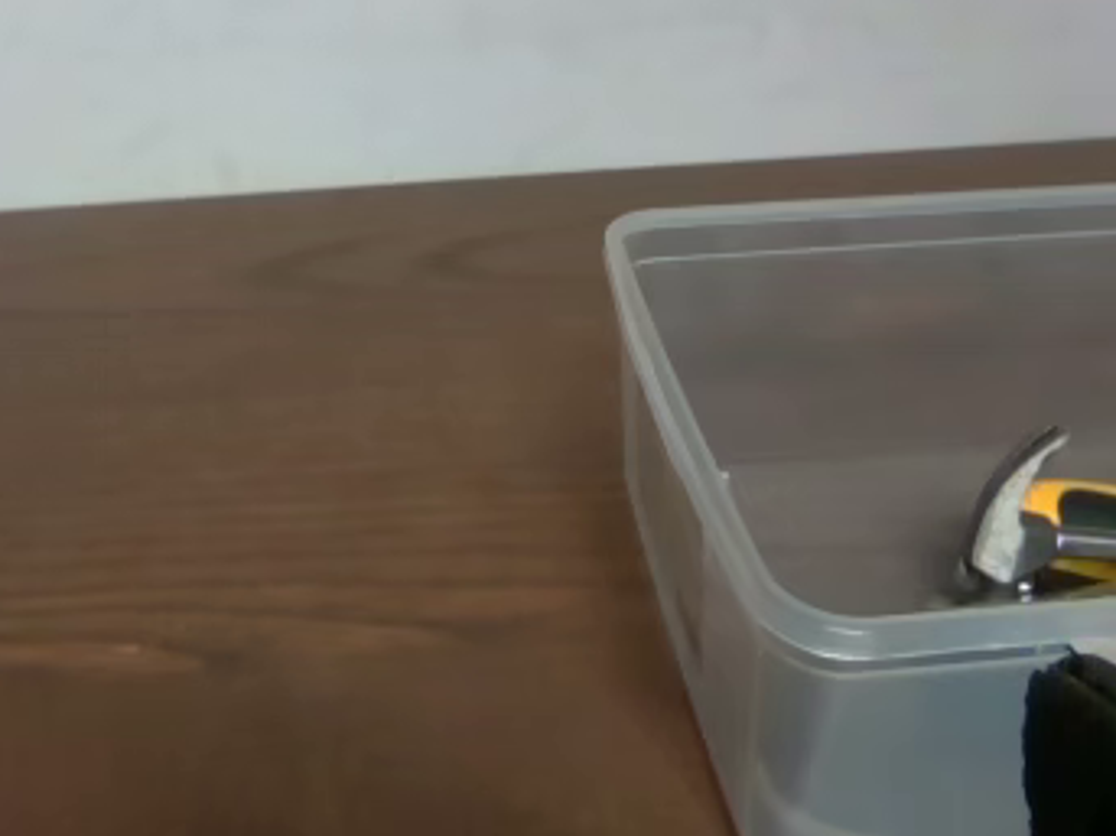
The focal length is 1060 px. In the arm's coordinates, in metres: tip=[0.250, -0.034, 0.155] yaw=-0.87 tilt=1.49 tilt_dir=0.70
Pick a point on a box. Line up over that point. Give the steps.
Box: at (863, 336)
Where the gripper would land: below the picture
Gap right in the picture ~ 0.124 m
Gap up in the picture ~ 0.250 m
Picture right, in the arm's axes = (cos(yaw), sin(yaw)) = (cos(-0.87), sin(-0.87)) = (0.645, -0.764)
Picture up, in the arm's axes = (-sin(yaw), cos(yaw)) = (0.764, 0.645)
Move = gap right * picture right + gap up * picture up = 0.124 * (0.645, -0.764) + 0.250 * (0.764, 0.645) = (0.271, 0.067) m
New position = tip + move = (0.250, -0.034) + (0.271, 0.067) = (0.521, 0.033) m
Distance to move = sqrt(0.271**2 + 0.067**2) = 0.279 m
Lined up to begin with (within 0.02 m)? 0.279 >= 0.02, so no
